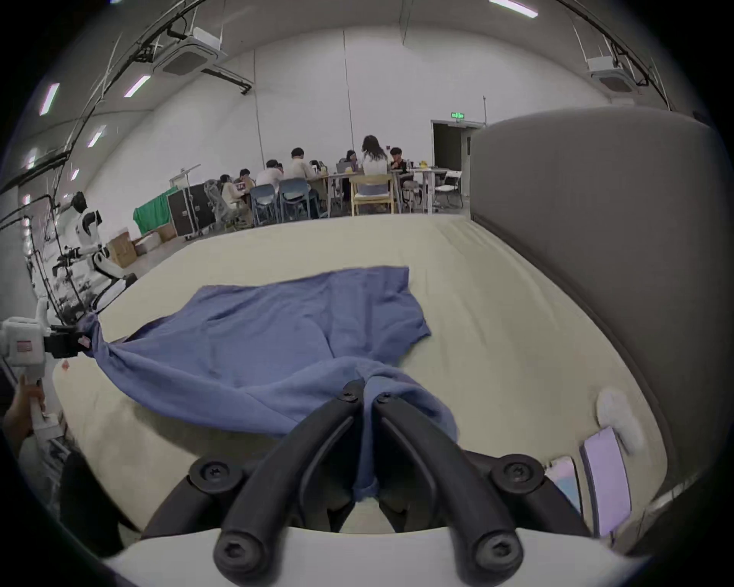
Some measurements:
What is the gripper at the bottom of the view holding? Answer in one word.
Cloth

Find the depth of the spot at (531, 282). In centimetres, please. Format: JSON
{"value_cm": 48.6}

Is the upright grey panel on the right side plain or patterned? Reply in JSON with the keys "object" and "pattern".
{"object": "grey panel", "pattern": "plain"}

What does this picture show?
A black gripper and another robot arm on the left hold a blue cloth over a pale covered surface, while people sit at tables in the background of a large room.

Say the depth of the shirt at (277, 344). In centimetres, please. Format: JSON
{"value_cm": 35.8}

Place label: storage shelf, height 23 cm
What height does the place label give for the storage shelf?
23 cm

